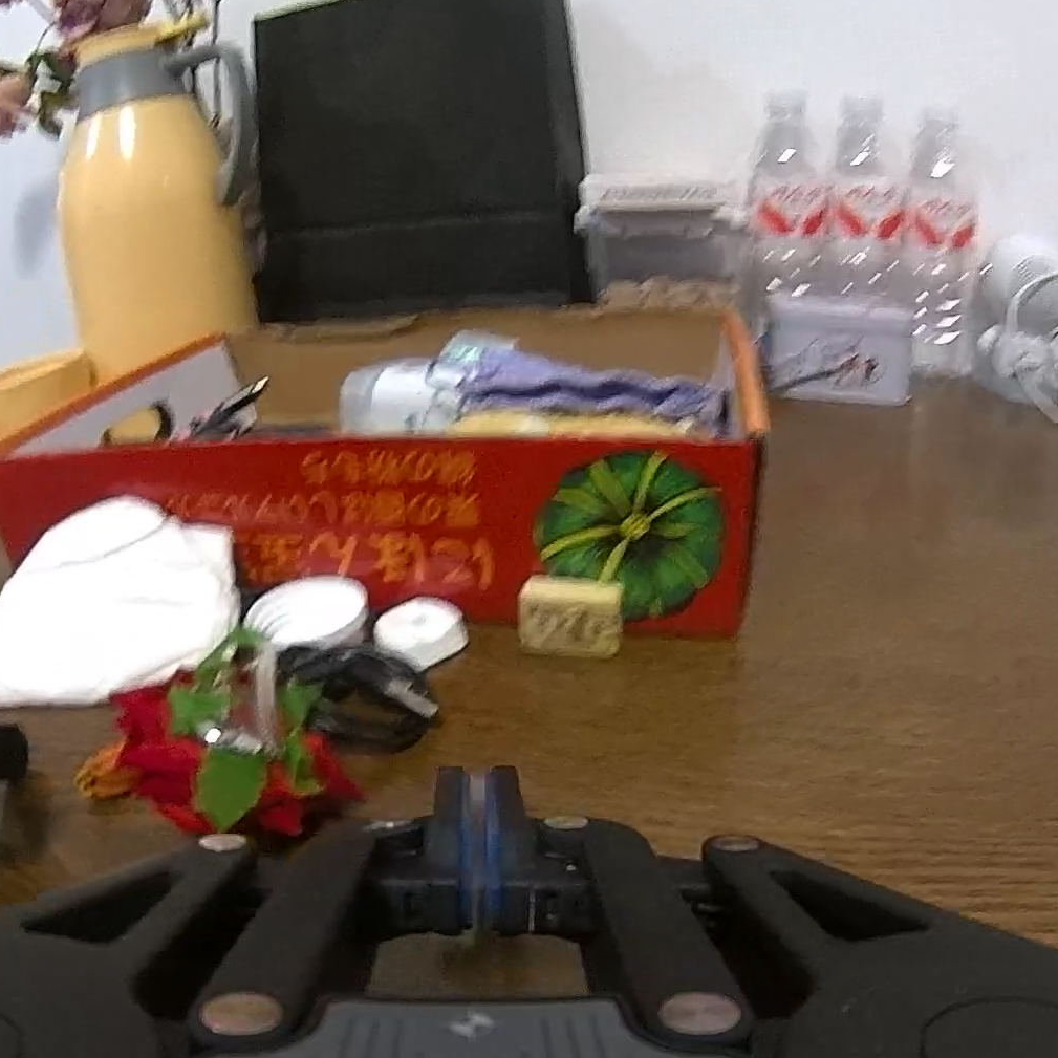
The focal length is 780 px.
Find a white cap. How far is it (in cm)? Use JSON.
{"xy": [311, 610], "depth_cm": 26.0}
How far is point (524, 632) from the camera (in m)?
0.254
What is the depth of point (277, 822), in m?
0.174
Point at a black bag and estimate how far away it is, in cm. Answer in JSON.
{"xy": [422, 159], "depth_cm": 51.8}
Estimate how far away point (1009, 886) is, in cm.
14.8
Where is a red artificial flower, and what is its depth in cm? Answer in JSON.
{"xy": [243, 768], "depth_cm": 16.8}
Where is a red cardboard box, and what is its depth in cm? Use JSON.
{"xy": [369, 516], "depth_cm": 26.0}
